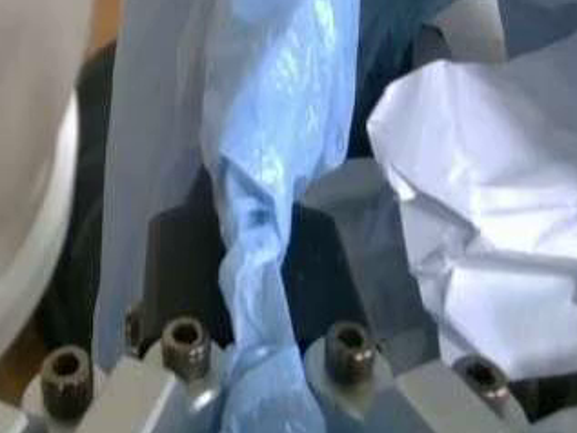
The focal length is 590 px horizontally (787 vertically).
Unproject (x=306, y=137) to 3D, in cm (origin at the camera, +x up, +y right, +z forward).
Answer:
(1.3, 0.3, 13.0)

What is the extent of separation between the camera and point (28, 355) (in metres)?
0.434

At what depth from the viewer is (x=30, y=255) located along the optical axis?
0.370 meters

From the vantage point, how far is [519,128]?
0.206m

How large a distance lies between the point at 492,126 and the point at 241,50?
11.4 cm

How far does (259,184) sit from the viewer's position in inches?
4.49

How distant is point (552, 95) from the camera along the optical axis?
21.0 centimetres

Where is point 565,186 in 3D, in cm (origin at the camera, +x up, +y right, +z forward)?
(0.7, 8.8, 20.6)

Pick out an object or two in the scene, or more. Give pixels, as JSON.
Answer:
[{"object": "blue bag", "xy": [264, 304]}]

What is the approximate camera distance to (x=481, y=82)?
0.681ft

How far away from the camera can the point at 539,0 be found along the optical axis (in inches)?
8.17

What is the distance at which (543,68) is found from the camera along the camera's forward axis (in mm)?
211
